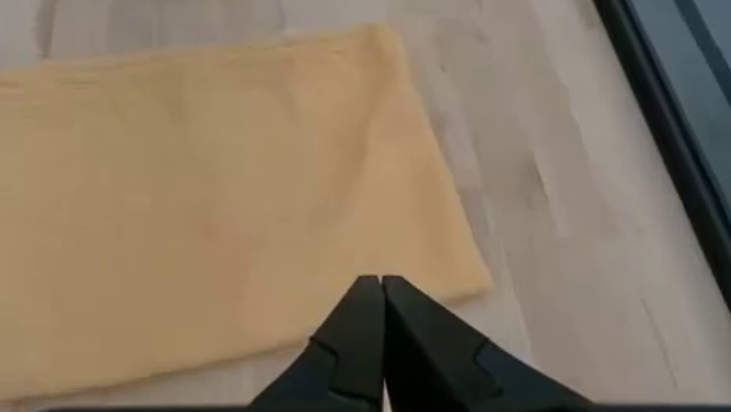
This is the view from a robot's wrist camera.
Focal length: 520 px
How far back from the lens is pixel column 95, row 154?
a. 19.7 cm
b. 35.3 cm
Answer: b. 35.3 cm
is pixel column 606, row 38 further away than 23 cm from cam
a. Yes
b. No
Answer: a. Yes
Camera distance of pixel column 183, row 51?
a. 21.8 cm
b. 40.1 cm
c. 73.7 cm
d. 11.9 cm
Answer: b. 40.1 cm
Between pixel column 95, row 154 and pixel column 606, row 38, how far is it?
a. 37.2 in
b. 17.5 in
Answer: b. 17.5 in
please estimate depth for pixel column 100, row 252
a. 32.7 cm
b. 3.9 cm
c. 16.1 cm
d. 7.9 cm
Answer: a. 32.7 cm
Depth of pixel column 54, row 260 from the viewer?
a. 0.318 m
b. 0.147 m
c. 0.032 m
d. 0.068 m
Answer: a. 0.318 m
